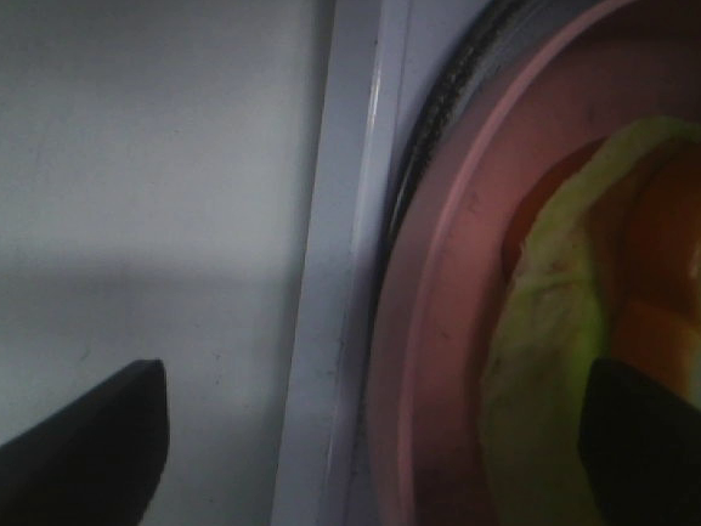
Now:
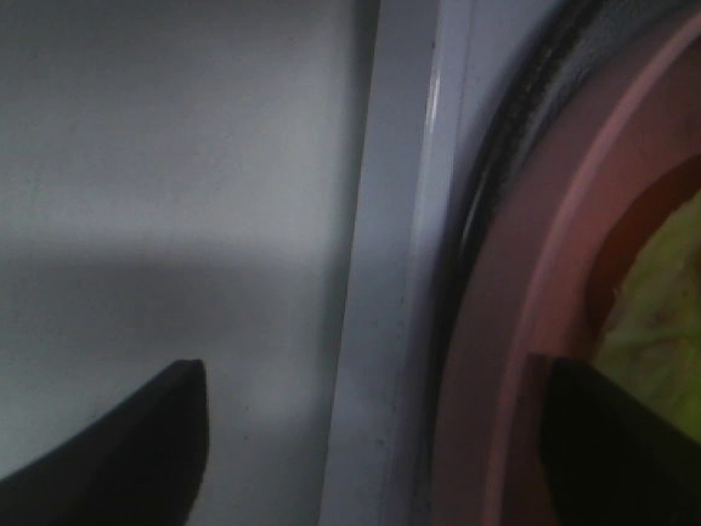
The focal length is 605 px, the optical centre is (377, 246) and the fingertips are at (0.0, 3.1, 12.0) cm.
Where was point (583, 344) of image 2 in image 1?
[499, 291]
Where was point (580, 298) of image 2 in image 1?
[496, 254]
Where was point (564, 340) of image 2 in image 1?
[482, 289]
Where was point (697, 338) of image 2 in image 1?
[585, 283]
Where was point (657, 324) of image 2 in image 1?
[553, 272]
